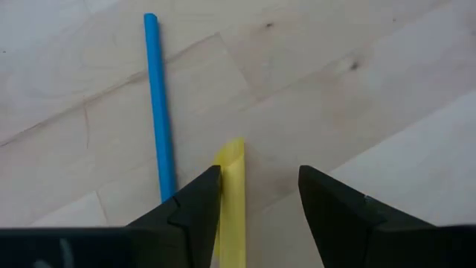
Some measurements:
the yellow pencil at <230, 202> camera range (centimetres): 11
the blue pen at <158, 104> lateral displacement from the gripper axis (centimetres): left 5
the blue pen at <158, 104> depth along approach from the jaw tips (centimetres): 2
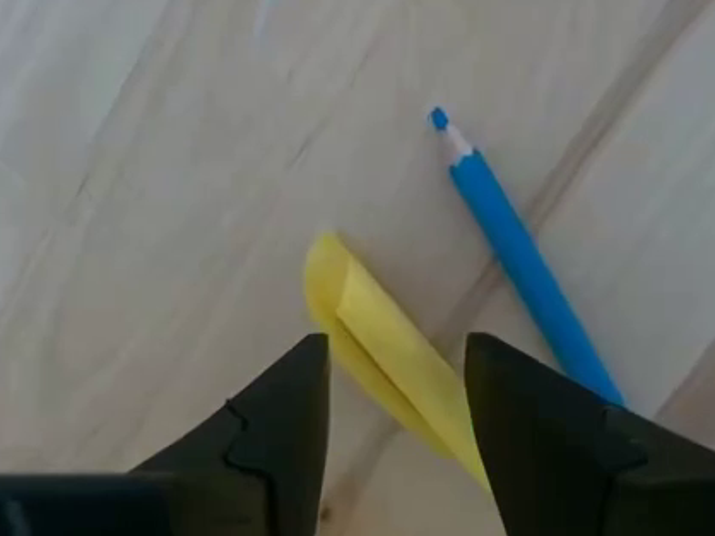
the yellow pencil at <389, 369> camera range (centimetres): 12
the blue pen at <527, 261> lateral displacement from the gripper axis (centimetres): right 3
the blue pen at <527, 261> depth along approach from the jaw tips (centimetres): 1
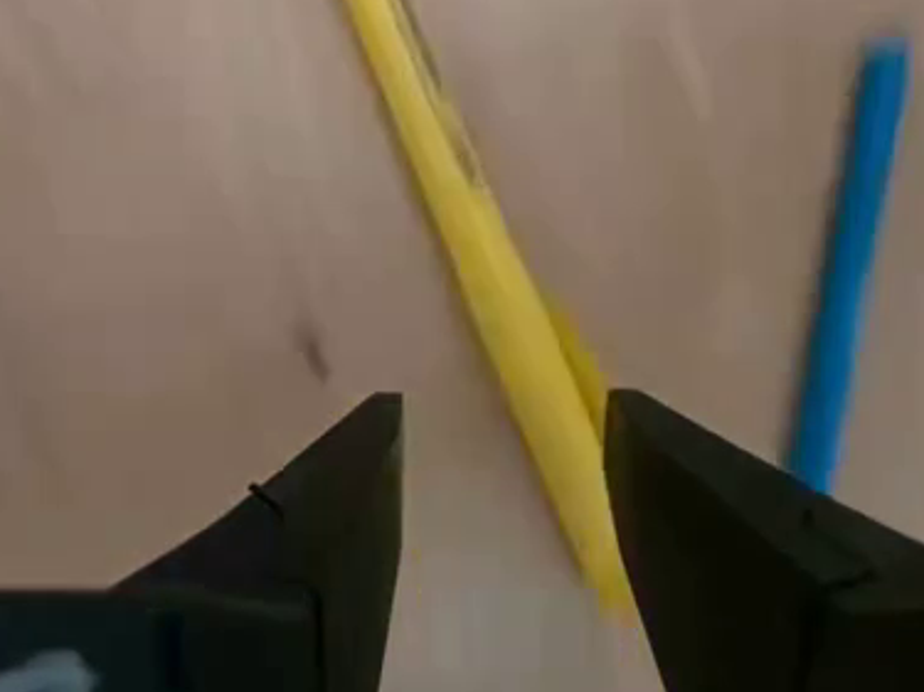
the yellow pencil at <459, 210> camera range (centimetres): 13
the blue pen at <846, 259> lateral displacement from the gripper axis (centimetres): right 7
the blue pen at <846, 259> depth along approach from the jaw tips (centimetres): 5
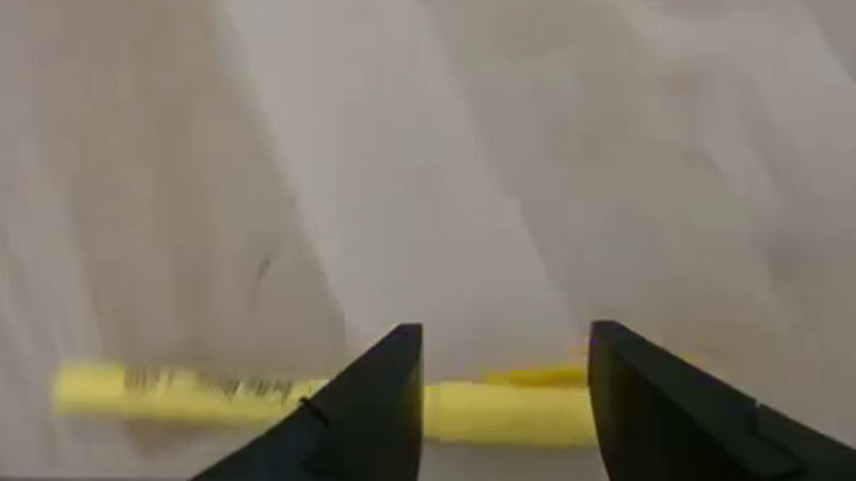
the yellow pencil at <183, 396> camera range (centimetres): 13
the yellow pencil at <183, 396> lateral displacement from the gripper axis (centimetres): left 6
